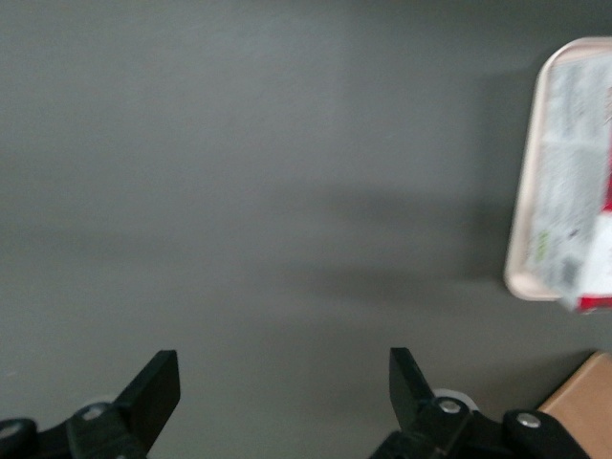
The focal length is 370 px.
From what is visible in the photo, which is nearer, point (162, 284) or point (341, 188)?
point (341, 188)

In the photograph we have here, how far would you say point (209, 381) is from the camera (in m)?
0.482

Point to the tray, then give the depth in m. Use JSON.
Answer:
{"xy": [540, 182], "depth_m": 0.384}

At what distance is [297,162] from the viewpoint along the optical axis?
39.4cm

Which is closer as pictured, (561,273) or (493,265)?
(561,273)

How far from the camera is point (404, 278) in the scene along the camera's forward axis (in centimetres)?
43.1

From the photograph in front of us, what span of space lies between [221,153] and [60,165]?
0.179m

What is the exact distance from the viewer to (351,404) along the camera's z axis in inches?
19.17

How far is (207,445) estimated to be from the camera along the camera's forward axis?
51.5cm

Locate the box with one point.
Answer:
(598, 286)

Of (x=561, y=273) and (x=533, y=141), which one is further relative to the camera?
(x=533, y=141)

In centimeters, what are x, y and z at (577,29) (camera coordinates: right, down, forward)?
(25.4, -19.4, 35.0)

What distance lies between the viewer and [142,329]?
462 mm

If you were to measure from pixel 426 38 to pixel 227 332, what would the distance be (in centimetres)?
39.1

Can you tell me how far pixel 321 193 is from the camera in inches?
15.89

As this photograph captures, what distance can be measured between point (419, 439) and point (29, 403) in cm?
60.9

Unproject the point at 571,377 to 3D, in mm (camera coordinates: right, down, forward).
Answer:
(331, 180, 464)

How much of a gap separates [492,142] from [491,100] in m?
0.041

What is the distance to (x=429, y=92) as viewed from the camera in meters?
0.370
